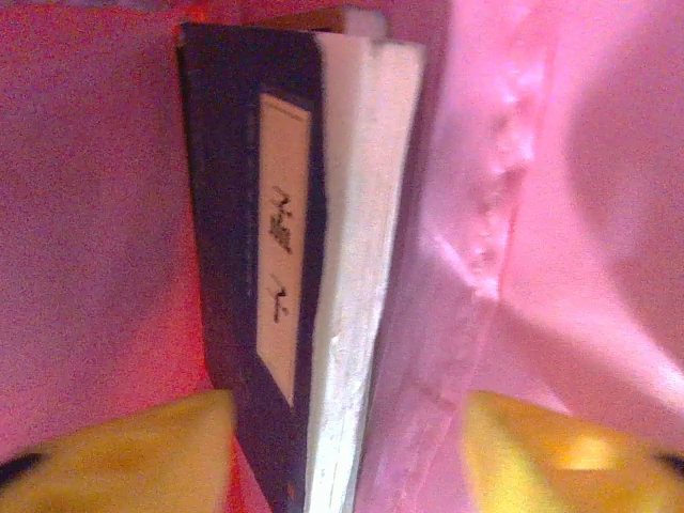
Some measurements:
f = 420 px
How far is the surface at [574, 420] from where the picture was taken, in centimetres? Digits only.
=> 7
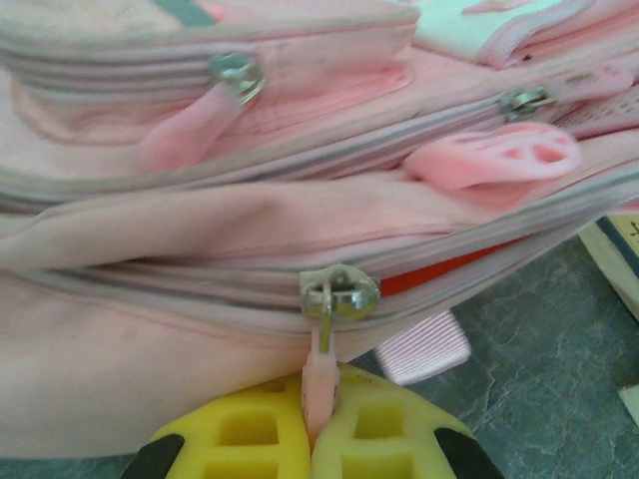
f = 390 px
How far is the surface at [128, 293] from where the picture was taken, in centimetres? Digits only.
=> 9
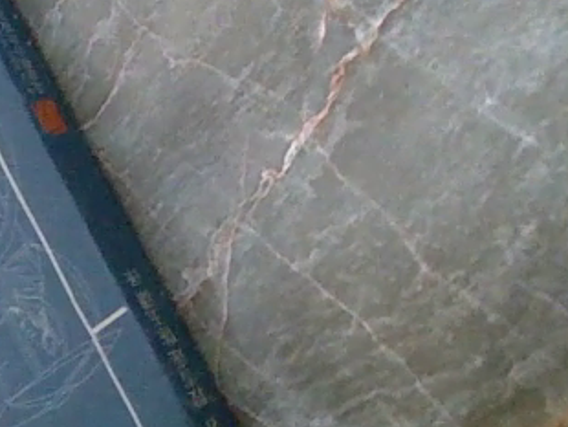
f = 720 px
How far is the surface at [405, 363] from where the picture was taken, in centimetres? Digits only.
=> 9
